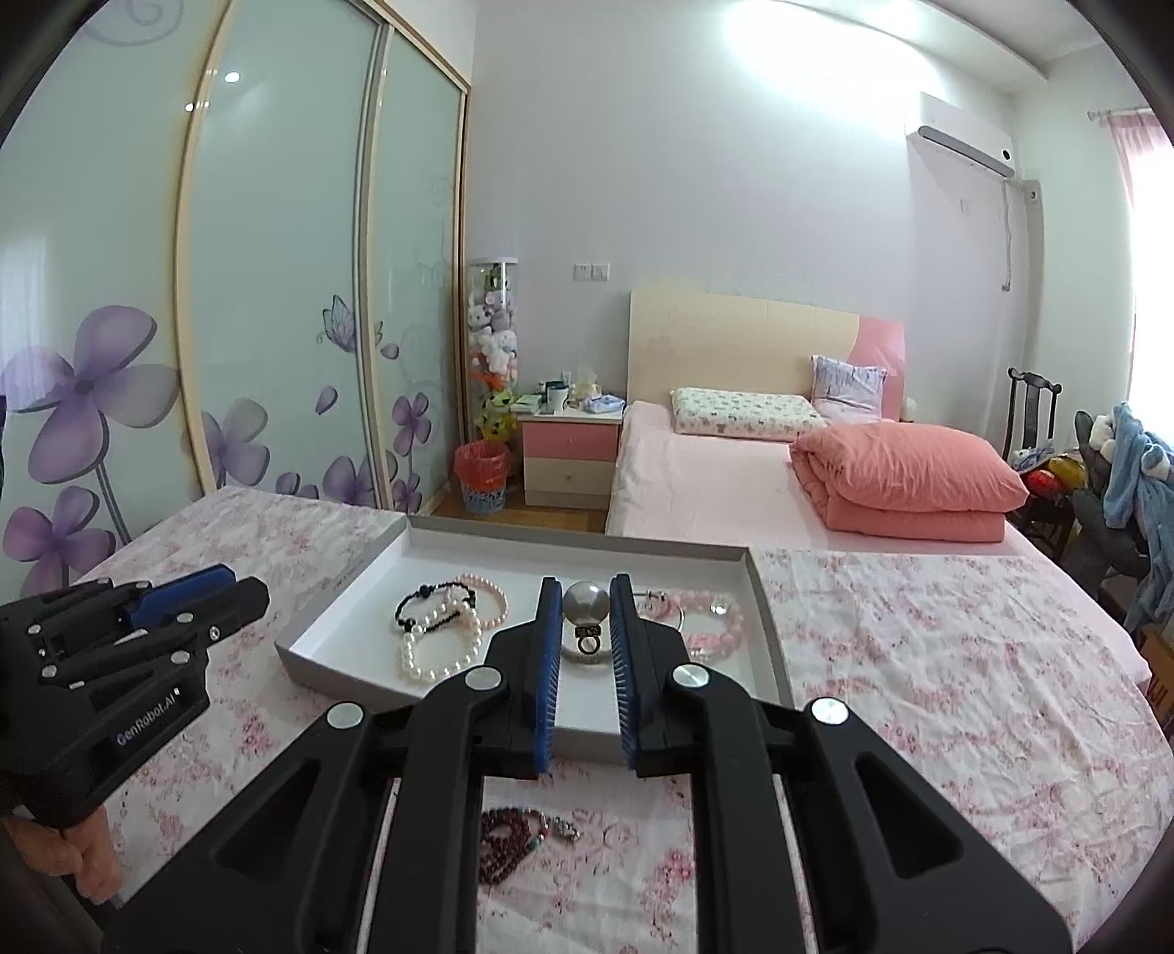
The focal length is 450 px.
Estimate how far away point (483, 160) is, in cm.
190.5
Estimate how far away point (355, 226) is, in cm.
126.3
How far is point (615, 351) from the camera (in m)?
2.20
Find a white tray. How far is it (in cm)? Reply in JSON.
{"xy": [340, 647], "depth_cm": 28.4}
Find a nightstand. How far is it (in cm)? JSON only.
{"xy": [569, 452], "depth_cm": 203.5}
